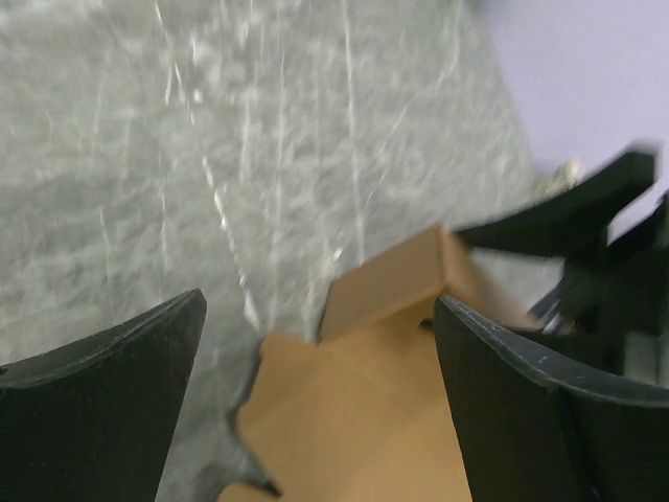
To line the gripper up with the plain brown cardboard paper box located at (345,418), it needs to move 0.014 m right.
The approach depth from the fingertips to the plain brown cardboard paper box is about 0.006 m.
